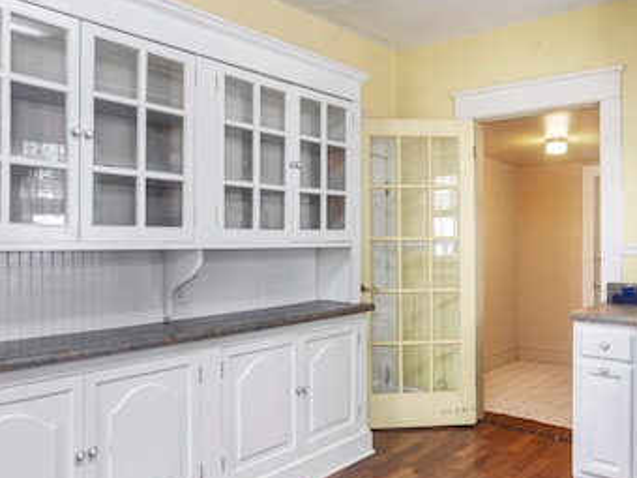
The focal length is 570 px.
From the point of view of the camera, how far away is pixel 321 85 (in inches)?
120

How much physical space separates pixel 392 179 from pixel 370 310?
3.10 feet

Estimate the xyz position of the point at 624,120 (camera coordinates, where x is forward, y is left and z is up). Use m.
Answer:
(3.09, -1.72, 0.66)

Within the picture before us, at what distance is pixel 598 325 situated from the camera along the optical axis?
258cm

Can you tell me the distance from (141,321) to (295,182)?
99 cm

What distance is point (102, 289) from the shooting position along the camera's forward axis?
97.8 inches

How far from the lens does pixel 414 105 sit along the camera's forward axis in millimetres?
4044

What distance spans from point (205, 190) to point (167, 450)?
107 cm

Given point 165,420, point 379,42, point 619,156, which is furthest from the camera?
point 379,42

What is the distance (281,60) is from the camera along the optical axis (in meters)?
2.83

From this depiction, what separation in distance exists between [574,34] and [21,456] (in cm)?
340

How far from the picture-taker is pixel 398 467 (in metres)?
3.03

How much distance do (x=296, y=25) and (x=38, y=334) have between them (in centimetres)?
222

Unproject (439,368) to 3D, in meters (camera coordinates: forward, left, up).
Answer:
(3.69, -0.80, -0.85)

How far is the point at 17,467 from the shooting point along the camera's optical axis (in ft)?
6.16

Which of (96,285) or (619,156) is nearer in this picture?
(96,285)

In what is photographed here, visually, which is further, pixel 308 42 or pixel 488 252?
pixel 488 252

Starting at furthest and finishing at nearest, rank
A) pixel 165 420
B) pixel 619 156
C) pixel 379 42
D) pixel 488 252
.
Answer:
1. pixel 488 252
2. pixel 379 42
3. pixel 619 156
4. pixel 165 420

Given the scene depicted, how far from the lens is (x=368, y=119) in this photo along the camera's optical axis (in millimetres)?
3867

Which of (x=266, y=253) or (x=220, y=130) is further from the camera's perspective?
(x=266, y=253)

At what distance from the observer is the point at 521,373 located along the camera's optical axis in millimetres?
5181

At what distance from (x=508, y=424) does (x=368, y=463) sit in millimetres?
1144

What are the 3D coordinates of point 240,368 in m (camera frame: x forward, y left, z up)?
(2.57, 0.34, -0.58)
